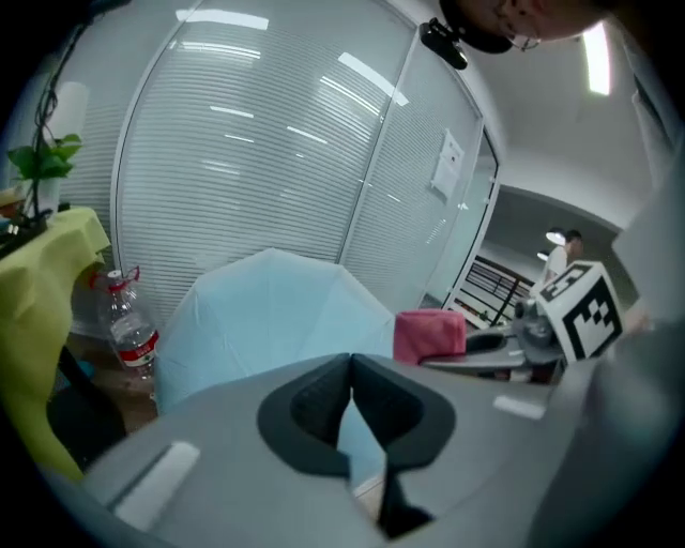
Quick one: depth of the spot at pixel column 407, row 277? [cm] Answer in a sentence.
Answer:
From where the picture was taken, the spot at pixel column 407, row 277 is about 136.1 centimeters away.
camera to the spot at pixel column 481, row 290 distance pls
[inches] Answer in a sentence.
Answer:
From the lens, the spot at pixel column 481, row 290 is about 81.8 inches away.
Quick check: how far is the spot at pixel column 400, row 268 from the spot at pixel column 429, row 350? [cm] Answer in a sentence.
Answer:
The Euclidean distance from the spot at pixel column 400, row 268 to the spot at pixel column 429, row 350 measures 118.3 centimeters.
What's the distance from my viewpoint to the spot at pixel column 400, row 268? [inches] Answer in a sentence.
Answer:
In camera coordinates, the spot at pixel column 400, row 268 has a depth of 49.2 inches.
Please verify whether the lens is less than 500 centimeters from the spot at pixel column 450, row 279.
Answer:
yes
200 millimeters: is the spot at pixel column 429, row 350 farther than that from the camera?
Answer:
no
